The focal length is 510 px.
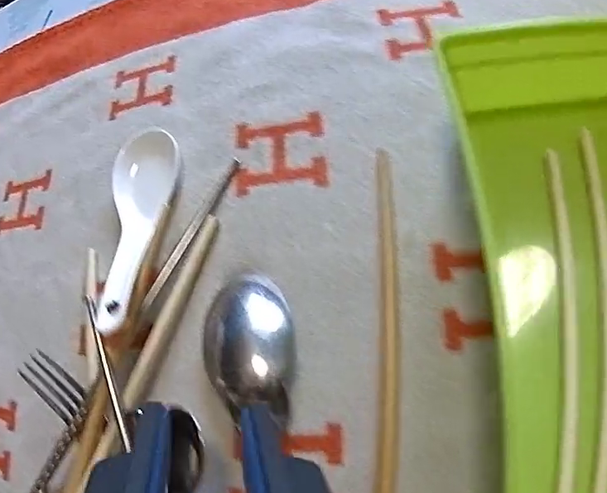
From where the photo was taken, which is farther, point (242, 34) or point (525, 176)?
point (242, 34)

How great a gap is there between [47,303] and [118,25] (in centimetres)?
22.0

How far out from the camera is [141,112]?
290 millimetres

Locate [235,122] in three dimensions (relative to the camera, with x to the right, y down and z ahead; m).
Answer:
(-0.035, -0.067, 0.264)

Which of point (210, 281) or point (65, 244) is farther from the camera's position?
point (65, 244)

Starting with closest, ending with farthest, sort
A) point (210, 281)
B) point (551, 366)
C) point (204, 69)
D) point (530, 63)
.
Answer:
point (551, 366) → point (530, 63) → point (210, 281) → point (204, 69)

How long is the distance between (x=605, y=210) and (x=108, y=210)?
250 millimetres

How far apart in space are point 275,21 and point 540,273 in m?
0.208

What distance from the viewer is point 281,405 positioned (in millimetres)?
191

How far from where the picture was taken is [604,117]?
8.04 inches

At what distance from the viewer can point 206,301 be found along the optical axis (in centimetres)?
22.6

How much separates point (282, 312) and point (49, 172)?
19.2 centimetres

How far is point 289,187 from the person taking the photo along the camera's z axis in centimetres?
23.8

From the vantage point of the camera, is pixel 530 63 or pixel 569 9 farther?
pixel 569 9

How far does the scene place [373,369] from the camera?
7.63 inches

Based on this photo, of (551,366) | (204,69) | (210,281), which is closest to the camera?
(551,366)

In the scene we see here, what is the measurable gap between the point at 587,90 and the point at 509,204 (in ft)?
0.240

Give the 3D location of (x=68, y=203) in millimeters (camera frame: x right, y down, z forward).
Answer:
(-139, -27, 278)

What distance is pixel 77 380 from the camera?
0.748 feet

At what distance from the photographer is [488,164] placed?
211mm

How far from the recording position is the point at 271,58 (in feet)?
0.907

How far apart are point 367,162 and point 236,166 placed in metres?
0.066

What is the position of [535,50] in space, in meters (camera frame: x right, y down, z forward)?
(0.102, -0.084, 0.190)
